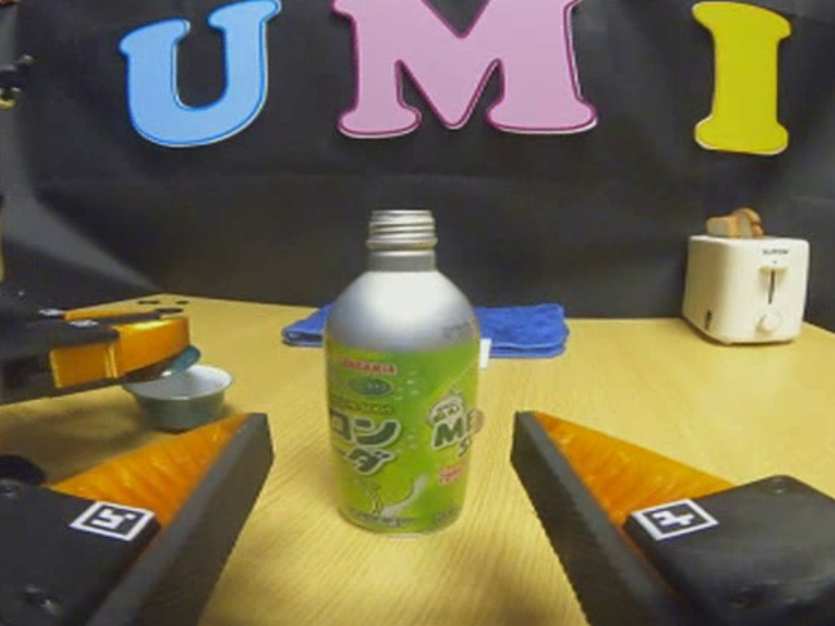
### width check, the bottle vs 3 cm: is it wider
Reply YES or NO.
YES

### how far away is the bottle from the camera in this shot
approximately 16.3 cm

